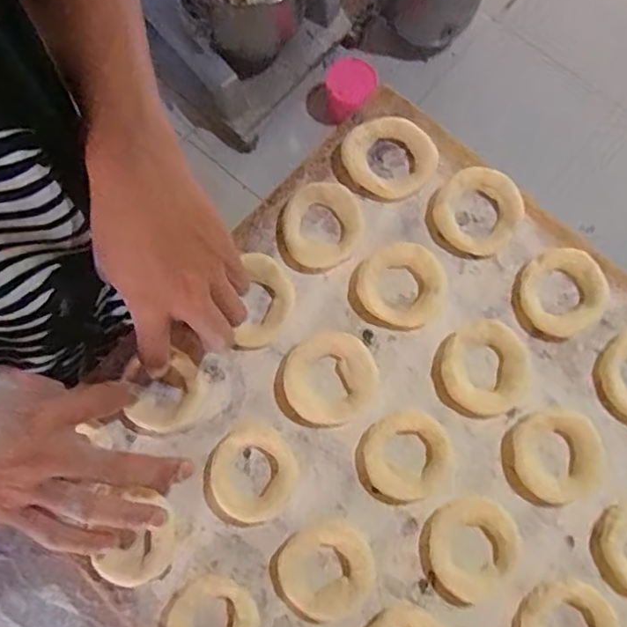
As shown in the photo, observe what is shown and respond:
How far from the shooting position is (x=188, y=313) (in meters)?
0.372

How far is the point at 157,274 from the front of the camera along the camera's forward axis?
0.363 meters

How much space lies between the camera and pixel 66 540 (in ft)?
1.171

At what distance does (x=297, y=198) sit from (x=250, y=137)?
1063 mm

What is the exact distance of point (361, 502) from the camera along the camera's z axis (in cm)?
41.2

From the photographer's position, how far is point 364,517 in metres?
0.410

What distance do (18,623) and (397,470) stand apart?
0.304 m

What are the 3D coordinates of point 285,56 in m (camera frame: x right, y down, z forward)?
(-0.073, -0.670, 1.496)

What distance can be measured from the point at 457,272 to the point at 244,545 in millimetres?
253

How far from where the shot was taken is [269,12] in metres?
1.260

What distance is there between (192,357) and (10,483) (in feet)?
0.466

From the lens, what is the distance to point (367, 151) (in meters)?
0.462

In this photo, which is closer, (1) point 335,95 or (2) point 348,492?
(2) point 348,492

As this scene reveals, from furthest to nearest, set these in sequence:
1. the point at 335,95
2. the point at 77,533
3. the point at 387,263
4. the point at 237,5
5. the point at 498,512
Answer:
1. the point at 335,95
2. the point at 237,5
3. the point at 387,263
4. the point at 498,512
5. the point at 77,533

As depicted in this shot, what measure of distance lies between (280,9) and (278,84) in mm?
289

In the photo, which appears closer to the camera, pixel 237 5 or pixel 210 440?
pixel 210 440

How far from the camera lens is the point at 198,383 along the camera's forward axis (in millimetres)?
428

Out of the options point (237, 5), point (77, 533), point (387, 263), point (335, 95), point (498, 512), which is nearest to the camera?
point (77, 533)

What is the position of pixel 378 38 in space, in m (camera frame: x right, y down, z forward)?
(0.177, -0.756, 1.579)

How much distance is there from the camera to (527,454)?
1.348 feet

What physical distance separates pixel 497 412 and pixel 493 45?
151.3 centimetres

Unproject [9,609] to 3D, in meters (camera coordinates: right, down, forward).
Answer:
(-0.227, 0.221, 0.434)

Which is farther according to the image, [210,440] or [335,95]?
[335,95]
